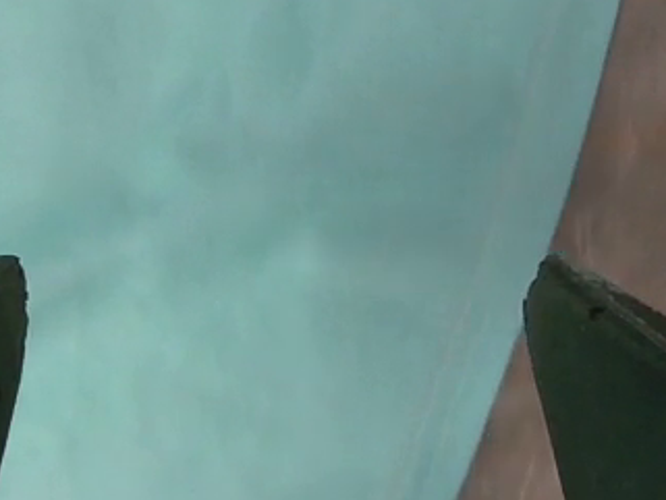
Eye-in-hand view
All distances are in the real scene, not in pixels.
Input: Say how far pixel (445, 301) is from pixel (447, 256).
Output: 1.2 cm or so.
Input: Distance of pixel (445, 301) from the lens?
Output: That's 24.0 cm.
Input: Looking at this photo, what's the depth of pixel (525, 393)?
Output: 24.4 cm, roughly.
Input: What distance separates pixel (469, 378) from the camera?
Output: It's roughly 24.4 cm from the lens.
Input: What distance separates pixel (469, 378) from pixel (301, 144)?
Output: They're about 7.6 cm apart.
Input: Estimate the distance between the camera and pixel (447, 256).
Output: Maybe 23.8 cm.
